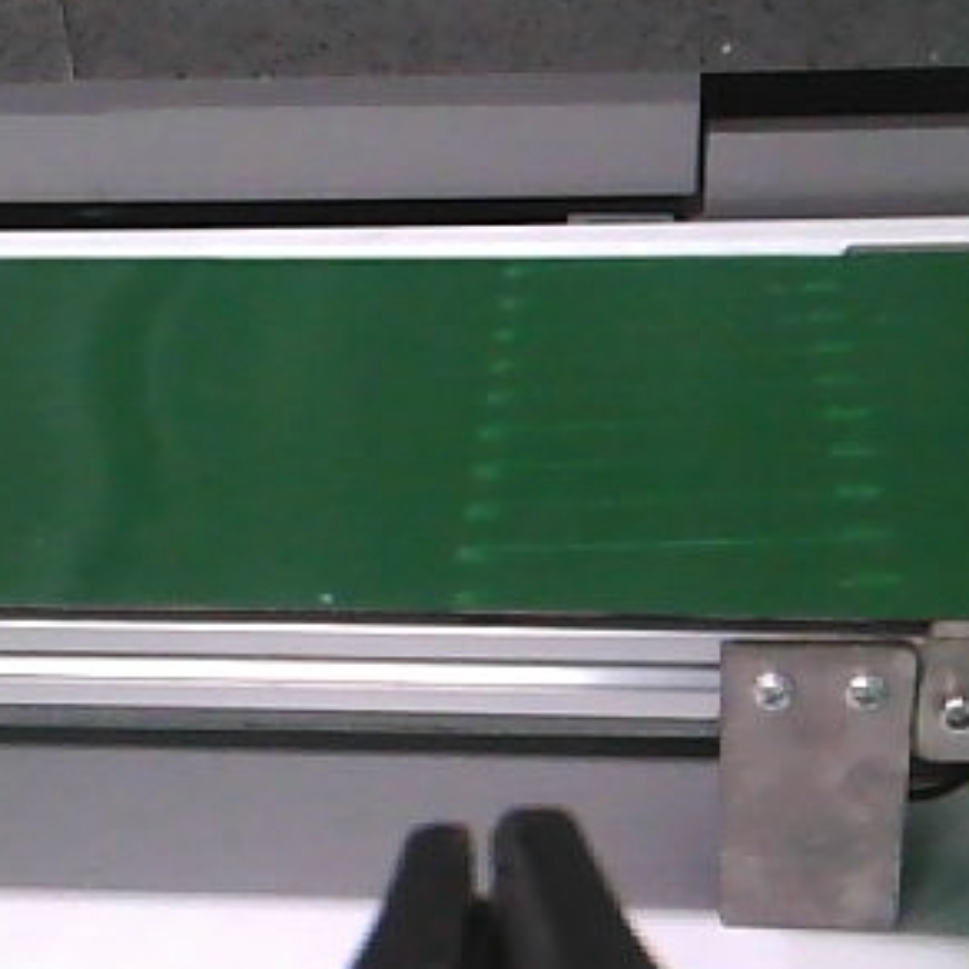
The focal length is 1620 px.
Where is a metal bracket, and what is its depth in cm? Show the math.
Position in the image: (814, 711)
Endpoints: (725, 784), (907, 784)
Size in the image = 907 − 725 = 182 px
True size ≈ 3.3 cm
Depth = focal length × true size ÷ size in the image = 1620 × 3.3 ÷ 182 = 29.4 cm
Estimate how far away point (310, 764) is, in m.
0.37
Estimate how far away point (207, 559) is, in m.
0.31
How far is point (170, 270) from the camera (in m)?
0.42
